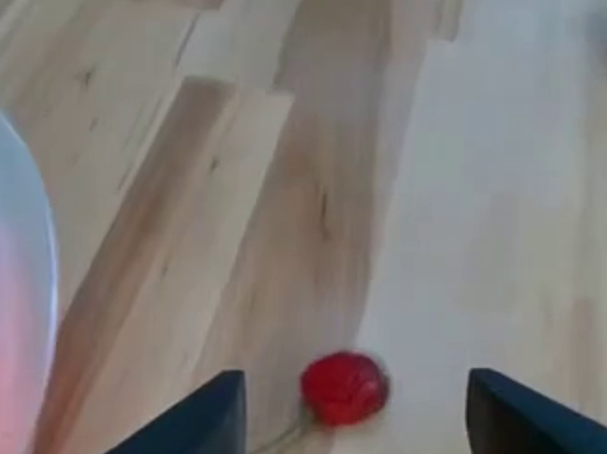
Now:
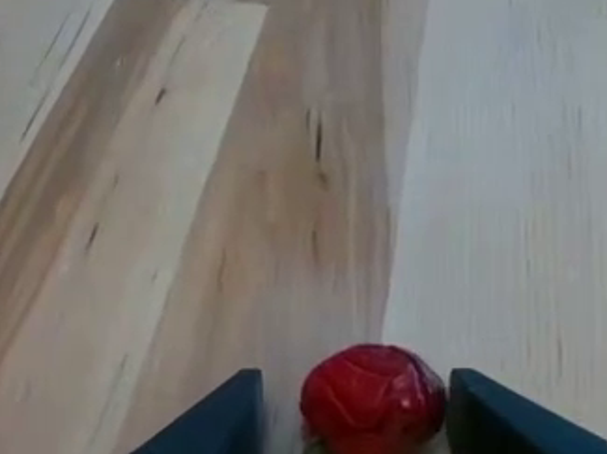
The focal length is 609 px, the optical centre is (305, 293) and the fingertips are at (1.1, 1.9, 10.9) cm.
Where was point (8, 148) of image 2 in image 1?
[109, 200]
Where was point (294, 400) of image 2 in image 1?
[296, 383]
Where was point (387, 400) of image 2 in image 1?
[354, 384]
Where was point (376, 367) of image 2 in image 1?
[348, 364]
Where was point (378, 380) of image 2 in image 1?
[349, 372]
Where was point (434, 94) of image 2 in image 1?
[410, 174]
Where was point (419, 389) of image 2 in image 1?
[375, 378]
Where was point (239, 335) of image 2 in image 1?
[262, 340]
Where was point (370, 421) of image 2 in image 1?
[344, 396]
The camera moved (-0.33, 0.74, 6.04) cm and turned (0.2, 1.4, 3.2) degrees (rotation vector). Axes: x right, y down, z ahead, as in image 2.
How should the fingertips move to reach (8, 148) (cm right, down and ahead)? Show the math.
Match in image 1: (109, 200)
Lens distortion: small
With the camera's turn undone = (109, 200) rotated by (-0.2, -1.4, -3.2) degrees = (88, 213)
Parallax in x = 88 - 8 = 80 px
Pixels from centre = 88 - 305 = -217 px
Depth = (focal length * move right - pixels from centre * move ahead) / parallax = (609 * (-0.33) - (-217) * 6.04) / 80 = (-200.97 - (-1310.68)) / 80 = 1109.71 / 80 = 13.9 cm
Right of the camera = (x - centre x) * depth / focal length = (8 - 305) * 13.9 / 609 = -6.8 cm
Down from the camera = (y - centre y) * depth / focal length = (148 - 293) * 13.9 / 609 = -3.3 cm
From the fingertips = (right, down, depth) - fingertips = (-6.8, -3.3, 13.9) - (1.1, 1.9, 10.9) = (-7.9, -5.2, 3.0) cm
Is that point where the fingertips would close? no
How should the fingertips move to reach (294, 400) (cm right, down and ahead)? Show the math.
Match in image 1: (296, 383)
Lens distortion: small, but the shift is too small to rely on once the turn is undone
Depth: about 11.1 cm
Right of the camera = (x - centre x) * depth / focal length = (294 - 305) * 11.1 / 609 = -0.2 cm
Down from the camera = (y - centre y) * depth / focal length = (400 - 293) * 11.1 / 609 = 2.0 cm
From the fingertips = (right, down, depth) - fingertips = (-0.2, 2.0, 11.1) - (1.1, 1.9, 10.9) = (-1.3, 0.1, 0.2) cm
Is that point where the fingertips would close? yes
